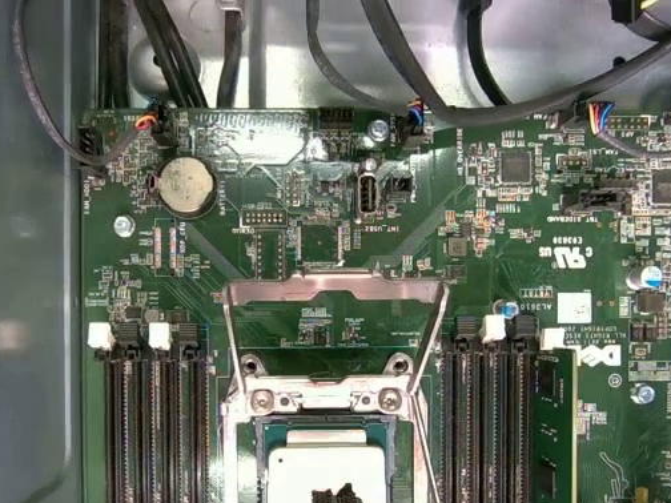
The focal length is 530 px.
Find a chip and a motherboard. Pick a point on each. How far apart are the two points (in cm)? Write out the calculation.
Chip: pixel (667, 181), depth ≈ 19.7 cm
Motherboard: pixel (465, 325), depth ≈ 18.0 cm
Offset across the image ≈ 9.9 cm
Depth offset = 19.7 - 18.0 = 1.7 cm
Distance = √(offset across the image² + depth offset²) = √(9.9² + 1.7²) = 10.0 cm
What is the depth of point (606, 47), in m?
0.21
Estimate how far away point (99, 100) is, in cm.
20.6
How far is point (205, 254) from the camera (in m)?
0.20
